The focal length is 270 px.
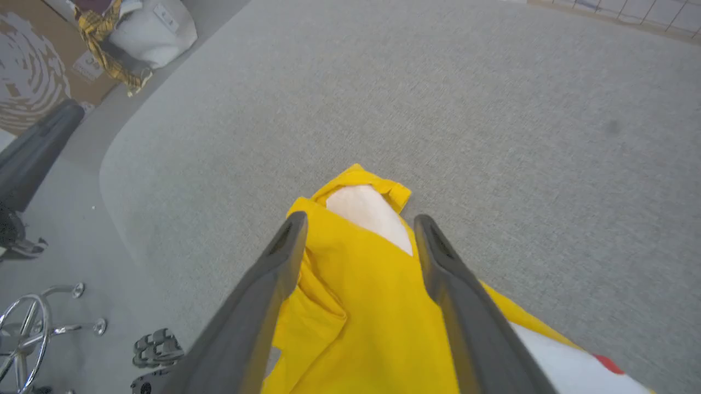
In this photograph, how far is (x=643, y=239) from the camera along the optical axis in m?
0.153

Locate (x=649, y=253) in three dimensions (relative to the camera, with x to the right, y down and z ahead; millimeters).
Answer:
(174, 33, 150)

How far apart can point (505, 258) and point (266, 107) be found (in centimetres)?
27.0

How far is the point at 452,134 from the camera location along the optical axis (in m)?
0.216

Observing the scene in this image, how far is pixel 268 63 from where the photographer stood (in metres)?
0.337

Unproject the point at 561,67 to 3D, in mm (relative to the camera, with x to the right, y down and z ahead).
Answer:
(175, -108, 217)

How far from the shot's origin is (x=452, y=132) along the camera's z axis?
0.217 meters

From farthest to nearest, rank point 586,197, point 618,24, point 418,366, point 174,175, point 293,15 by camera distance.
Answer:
point 293,15 → point 174,175 → point 618,24 → point 586,197 → point 418,366

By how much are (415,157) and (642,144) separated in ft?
0.501

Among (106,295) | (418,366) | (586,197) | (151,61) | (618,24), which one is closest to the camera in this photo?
(418,366)

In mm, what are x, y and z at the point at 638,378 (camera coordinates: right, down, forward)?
(150, 95, 130)

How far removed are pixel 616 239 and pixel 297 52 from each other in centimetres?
34.7

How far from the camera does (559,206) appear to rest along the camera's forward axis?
6.82 inches

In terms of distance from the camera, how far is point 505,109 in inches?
8.36

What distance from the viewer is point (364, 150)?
0.770ft

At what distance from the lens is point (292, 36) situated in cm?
34.5

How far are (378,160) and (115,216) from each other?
337 mm

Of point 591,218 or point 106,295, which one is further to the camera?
point 106,295

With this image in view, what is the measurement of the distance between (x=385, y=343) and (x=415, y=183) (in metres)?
0.113

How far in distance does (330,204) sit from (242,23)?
1.259ft

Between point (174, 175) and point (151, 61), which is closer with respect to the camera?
point (174, 175)

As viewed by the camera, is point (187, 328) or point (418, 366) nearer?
point (418, 366)

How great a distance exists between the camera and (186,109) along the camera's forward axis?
35.8cm
